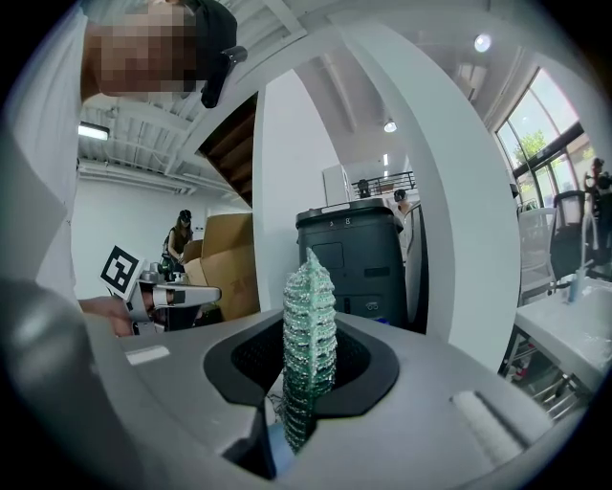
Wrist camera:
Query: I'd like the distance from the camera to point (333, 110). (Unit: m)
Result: It's 3.390 m away.
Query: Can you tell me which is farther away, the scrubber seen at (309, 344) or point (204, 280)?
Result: Point (204, 280) is more distant.
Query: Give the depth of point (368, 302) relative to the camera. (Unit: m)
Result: Somewhere near 0.591 m.
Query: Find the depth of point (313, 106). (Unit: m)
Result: Depth: 2.040 m.
